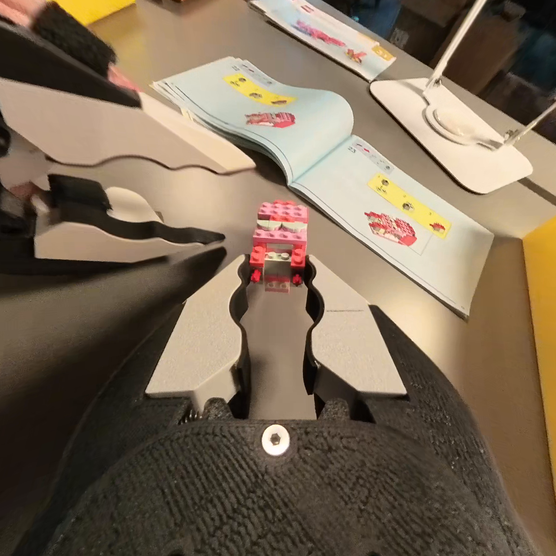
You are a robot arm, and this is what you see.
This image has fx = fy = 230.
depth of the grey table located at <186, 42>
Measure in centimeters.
29.6 cm
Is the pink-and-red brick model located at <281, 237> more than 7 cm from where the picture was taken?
Yes
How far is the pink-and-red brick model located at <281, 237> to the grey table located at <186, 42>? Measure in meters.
0.339 m
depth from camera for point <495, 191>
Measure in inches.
11.5 in
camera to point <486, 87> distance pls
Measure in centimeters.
204.8 cm
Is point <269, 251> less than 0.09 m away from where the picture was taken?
No
